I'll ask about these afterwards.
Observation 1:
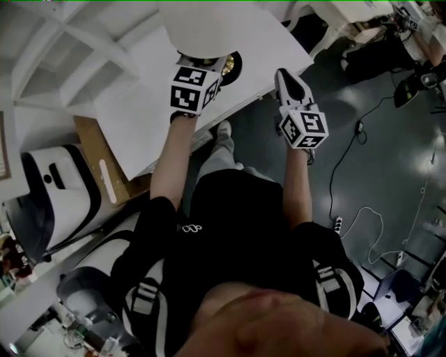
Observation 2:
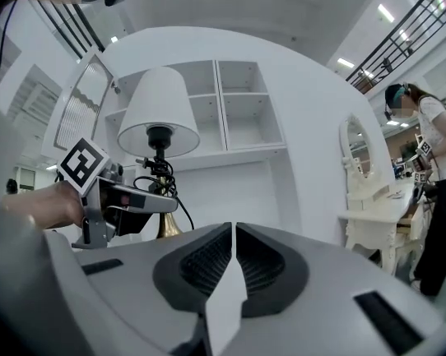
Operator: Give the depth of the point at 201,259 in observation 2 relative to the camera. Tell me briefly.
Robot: About 2.9 inches.
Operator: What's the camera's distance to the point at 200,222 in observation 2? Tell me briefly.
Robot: Its depth is about 26.5 inches.
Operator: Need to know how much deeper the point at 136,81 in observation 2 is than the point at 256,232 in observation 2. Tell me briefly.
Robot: About 19.9 inches further away.
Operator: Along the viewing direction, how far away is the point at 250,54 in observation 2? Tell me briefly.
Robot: About 32.1 inches from the camera.
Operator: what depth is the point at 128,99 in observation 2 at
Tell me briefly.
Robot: 26.7 inches from the camera.
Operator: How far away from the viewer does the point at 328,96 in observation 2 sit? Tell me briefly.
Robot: That's 31.5 inches.
